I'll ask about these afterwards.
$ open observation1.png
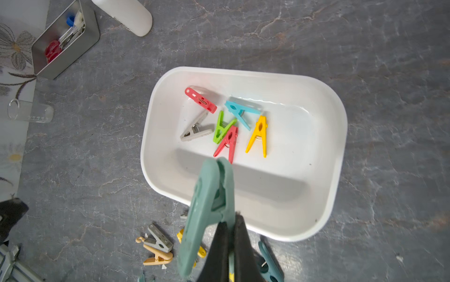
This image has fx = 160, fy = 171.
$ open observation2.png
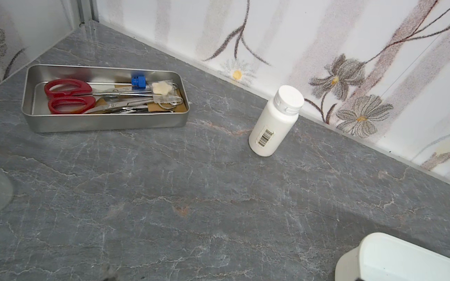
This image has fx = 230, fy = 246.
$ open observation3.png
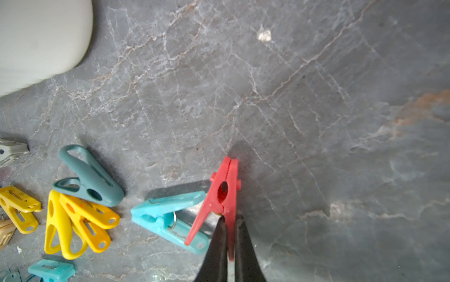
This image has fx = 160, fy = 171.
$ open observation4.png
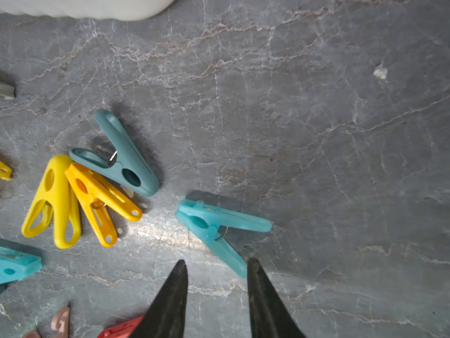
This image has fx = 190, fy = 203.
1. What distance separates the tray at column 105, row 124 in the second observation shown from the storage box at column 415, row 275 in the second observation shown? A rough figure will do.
488 millimetres
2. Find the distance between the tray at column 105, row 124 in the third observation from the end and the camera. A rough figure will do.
318 millimetres
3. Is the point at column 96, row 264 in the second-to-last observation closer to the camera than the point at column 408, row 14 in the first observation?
Yes
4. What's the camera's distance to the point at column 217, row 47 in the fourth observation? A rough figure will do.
112 millimetres
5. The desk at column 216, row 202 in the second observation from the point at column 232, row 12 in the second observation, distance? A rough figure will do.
322 millimetres
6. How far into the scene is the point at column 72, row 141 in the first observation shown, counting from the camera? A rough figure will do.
384 millimetres
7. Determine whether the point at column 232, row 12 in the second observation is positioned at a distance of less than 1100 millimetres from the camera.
Yes
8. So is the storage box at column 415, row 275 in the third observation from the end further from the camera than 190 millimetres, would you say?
Yes
